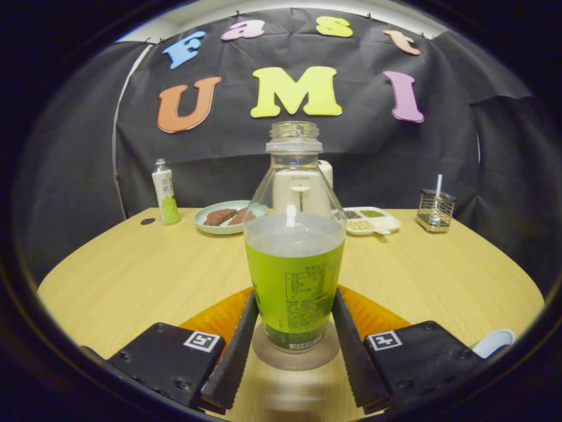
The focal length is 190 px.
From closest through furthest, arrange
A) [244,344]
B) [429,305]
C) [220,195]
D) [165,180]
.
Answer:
[244,344] → [429,305] → [165,180] → [220,195]

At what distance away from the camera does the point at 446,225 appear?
33.6cm

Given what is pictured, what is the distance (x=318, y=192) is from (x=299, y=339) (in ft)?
0.415

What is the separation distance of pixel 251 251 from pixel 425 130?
33.55 inches

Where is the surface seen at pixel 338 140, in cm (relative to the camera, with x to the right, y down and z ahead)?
(20.0, -29.0, 61.3)

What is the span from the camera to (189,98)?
0.593 meters

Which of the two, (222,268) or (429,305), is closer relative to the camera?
(429,305)

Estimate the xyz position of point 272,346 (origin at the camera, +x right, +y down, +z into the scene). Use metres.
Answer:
(-0.012, 0.150, 0.137)

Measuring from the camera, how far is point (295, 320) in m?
0.103

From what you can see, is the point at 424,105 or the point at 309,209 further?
the point at 424,105

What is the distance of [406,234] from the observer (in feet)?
1.198

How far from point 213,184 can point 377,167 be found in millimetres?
629

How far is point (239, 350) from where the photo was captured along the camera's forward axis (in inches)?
2.74

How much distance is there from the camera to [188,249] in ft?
1.173

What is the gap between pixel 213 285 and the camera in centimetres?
25.0

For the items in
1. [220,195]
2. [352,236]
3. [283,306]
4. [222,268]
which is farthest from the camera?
[220,195]

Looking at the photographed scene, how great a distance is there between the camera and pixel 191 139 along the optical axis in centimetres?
64.9

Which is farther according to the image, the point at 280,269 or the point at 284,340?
the point at 284,340

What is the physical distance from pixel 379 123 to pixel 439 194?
395mm

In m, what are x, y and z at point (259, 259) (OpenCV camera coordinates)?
(-0.012, 0.029, 0.097)

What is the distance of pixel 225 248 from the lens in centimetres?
37.1

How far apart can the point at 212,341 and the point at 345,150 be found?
0.694 m

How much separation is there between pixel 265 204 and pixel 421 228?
0.469 m
